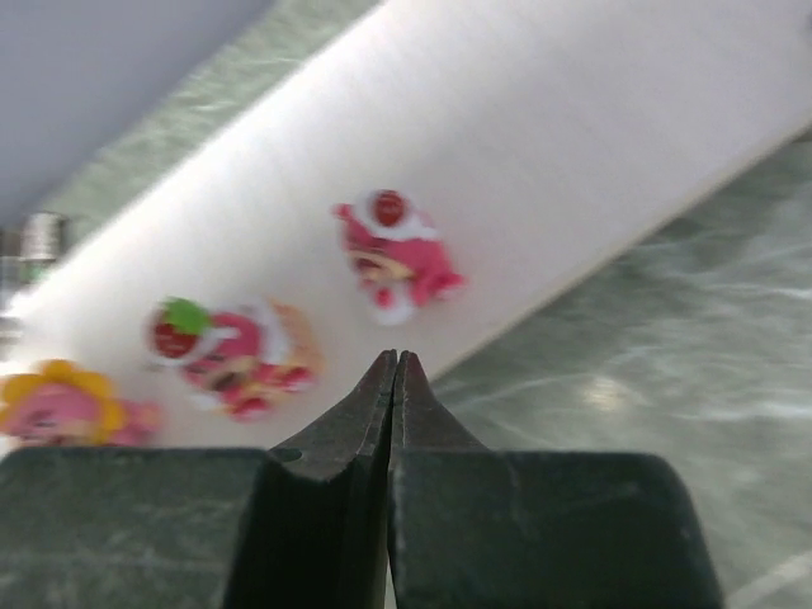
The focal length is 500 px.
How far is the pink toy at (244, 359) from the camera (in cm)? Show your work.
True size ~ 7.1 cm
Edge pixels: (158, 358), (321, 361)
Size in pixels = sqrt((321 - 158)**2 + (361 - 358)**2) = 163 px
Depth = focal length * true size / size in pixels = 500 * 7.1 / 163 = 21.8 cm
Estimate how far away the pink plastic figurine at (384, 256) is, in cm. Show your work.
True size ~ 3.7 cm
Edge pixels: (355, 270), (438, 233)
Size in pixels = sqrt((438 - 355)**2 + (270 - 233)**2) = 91 px
Depth = focal length * true size / size in pixels = 500 * 3.7 / 91 = 20.3 cm
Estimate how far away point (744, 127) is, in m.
0.200
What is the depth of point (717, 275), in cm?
24.8
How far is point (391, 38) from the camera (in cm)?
27.9
